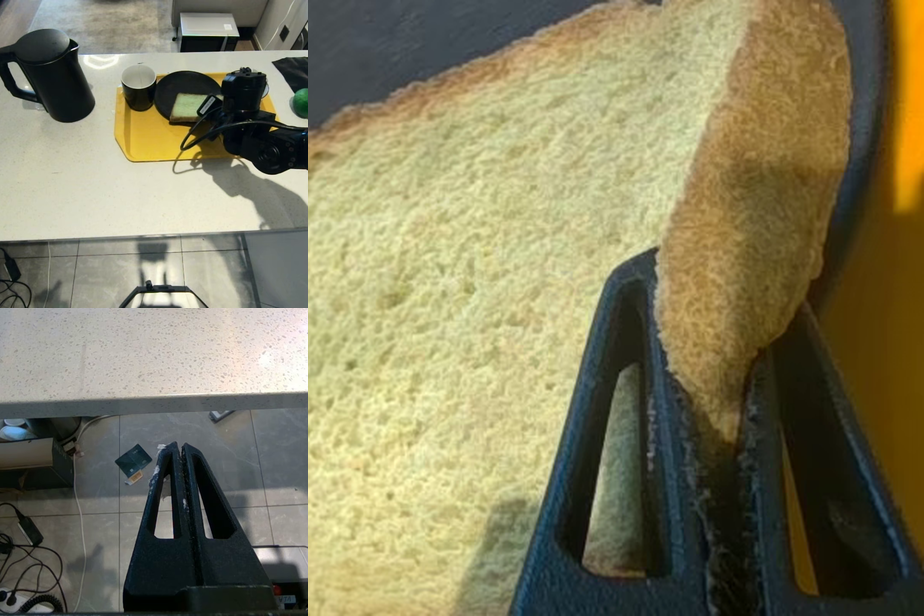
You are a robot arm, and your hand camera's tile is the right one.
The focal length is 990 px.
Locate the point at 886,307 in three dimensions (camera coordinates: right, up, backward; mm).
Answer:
(48, 0, -176)

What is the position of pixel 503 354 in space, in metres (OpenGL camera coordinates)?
(-0.017, -0.007, -0.154)

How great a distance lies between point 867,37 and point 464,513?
0.10 meters

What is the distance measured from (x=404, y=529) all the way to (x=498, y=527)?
1.9cm

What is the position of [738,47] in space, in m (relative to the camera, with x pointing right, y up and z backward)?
(0.016, 0.035, -0.133)

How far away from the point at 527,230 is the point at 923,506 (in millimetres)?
80

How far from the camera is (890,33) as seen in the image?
17.0 centimetres

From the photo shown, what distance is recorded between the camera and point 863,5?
0.17 meters

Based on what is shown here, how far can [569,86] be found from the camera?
0.542 feet

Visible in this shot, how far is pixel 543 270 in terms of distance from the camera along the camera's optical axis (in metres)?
0.15

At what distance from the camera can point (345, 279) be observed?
0.590 feet

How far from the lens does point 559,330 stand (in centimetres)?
14.9

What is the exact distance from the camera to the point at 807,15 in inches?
5.32

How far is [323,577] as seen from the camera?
162 millimetres

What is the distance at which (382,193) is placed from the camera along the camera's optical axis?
0.599 feet

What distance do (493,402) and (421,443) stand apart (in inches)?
0.61

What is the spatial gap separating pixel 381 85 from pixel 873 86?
109 millimetres

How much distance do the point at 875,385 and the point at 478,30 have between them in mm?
111
